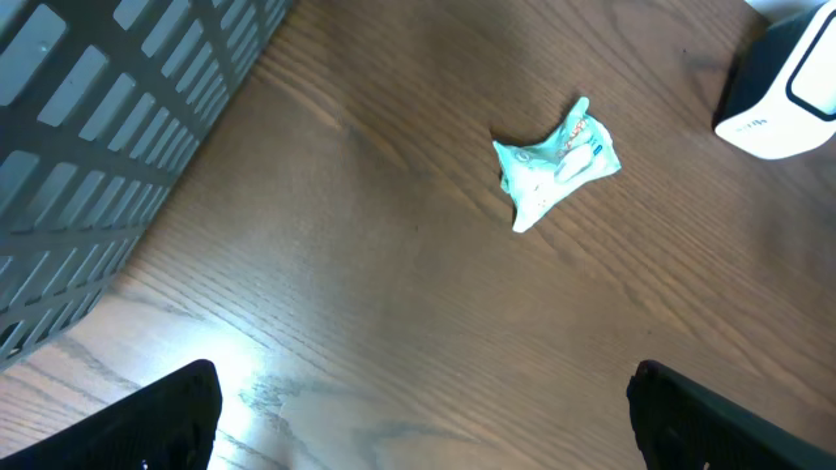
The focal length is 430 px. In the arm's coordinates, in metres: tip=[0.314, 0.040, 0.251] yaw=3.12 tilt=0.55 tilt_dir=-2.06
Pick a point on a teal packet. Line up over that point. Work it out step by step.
Teal packet: pixel (550, 167)
Going straight down, the gripper lands at: (334, 285)
Offset right in the image ≈ 0.177 m
Offset up in the image ≈ 0.101 m
Image right, in the arm's axes = (cos(yaw), sin(yaw)) = (cos(3.12), sin(3.12)) = (-1.000, 0.022)
Image up, in the arm's axes = (-sin(yaw), cos(yaw)) = (-0.022, -1.000)
Move = offset right × image right + offset up × image up = 0.177 × (-1.000, 0.022) + 0.101 × (-0.022, -1.000) = (-0.179, -0.097) m
New position = tip + move = (0.314, 0.040) + (-0.179, -0.097) = (0.135, -0.057) m
Distance to move = √((-0.179)² + (-0.097)²) = 0.204 m
Lined up already (within 0.02 m)? 0.204 ≥ 0.02, so no
